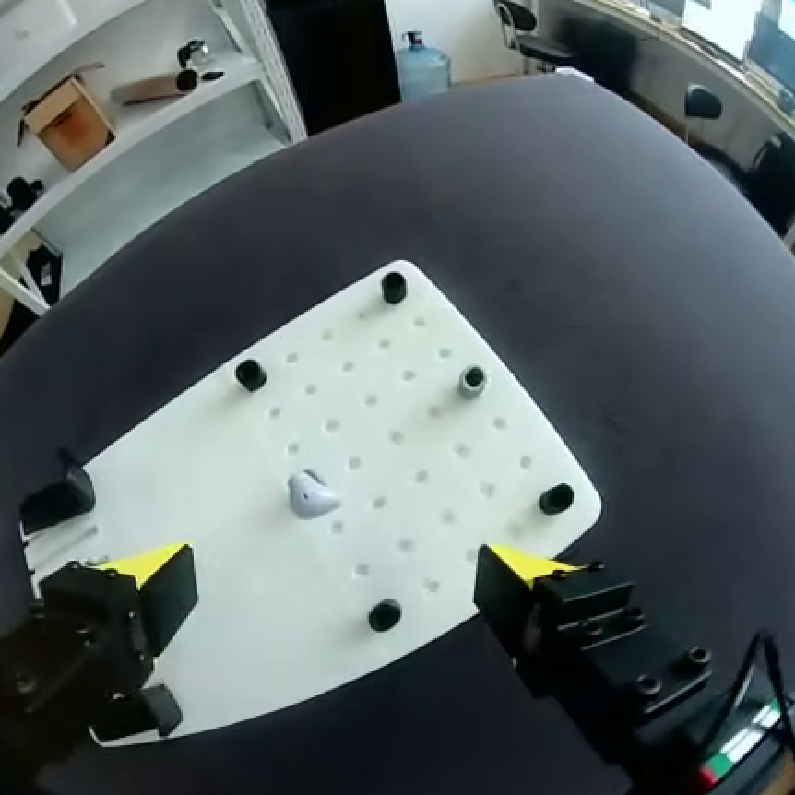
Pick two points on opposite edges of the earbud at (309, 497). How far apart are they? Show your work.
Real size ≈ 1.8 cm
Edge pixels: (288, 476), (325, 513)
Size in pixels = √((325 - 288)² + (513 - 476)²) = 52 px
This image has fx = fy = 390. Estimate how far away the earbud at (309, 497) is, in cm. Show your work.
Depth = focal length × real size / size in pixels = 390 × 1.8 / 52 = 13.5 cm
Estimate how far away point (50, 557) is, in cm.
17.4
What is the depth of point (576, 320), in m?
0.172
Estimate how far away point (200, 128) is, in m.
1.238
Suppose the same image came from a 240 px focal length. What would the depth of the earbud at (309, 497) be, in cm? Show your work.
Depth = focal length × real size / size in pixels = 240 × 1.8 / 52 = 8.3 cm
